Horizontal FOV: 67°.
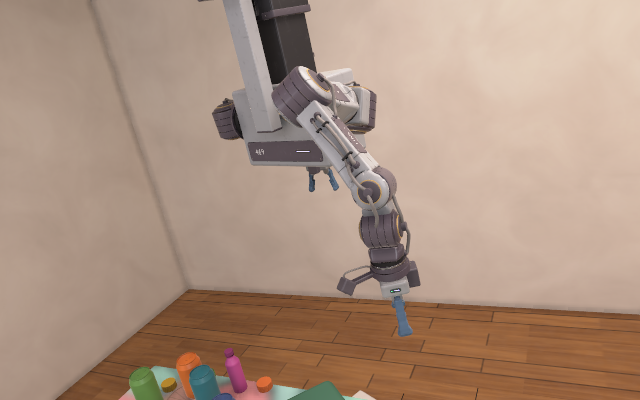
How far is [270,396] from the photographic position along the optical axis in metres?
1.296

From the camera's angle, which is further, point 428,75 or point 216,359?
point 216,359

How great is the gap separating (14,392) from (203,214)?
1.465 metres

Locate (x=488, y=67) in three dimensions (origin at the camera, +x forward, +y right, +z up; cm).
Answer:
(224.8, 78.2, 61.5)

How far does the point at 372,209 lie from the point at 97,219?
2.730 metres

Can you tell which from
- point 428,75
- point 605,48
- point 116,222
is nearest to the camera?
point 605,48

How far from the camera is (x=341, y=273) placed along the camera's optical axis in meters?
3.064

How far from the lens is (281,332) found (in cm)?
291.0

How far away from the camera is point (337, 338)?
8.967ft

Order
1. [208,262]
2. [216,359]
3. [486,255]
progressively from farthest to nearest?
[208,262] > [216,359] > [486,255]

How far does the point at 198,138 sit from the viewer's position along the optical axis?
313.4 centimetres

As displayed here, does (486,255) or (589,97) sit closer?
(589,97)

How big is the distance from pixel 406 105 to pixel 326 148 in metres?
1.773

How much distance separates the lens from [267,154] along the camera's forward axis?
1.276 m

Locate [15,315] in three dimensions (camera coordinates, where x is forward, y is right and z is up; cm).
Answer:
(258.6, -162.5, -61.6)

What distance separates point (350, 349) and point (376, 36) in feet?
5.371

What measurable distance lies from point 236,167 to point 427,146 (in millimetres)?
1238

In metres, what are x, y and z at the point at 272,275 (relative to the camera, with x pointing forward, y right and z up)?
(3.320, -0.326, -0.517)

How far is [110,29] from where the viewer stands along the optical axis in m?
3.096

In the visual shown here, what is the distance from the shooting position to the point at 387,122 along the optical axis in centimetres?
255.5

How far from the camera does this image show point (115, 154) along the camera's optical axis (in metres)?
3.196

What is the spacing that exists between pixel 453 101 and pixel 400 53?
352mm

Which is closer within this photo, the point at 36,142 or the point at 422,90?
the point at 422,90
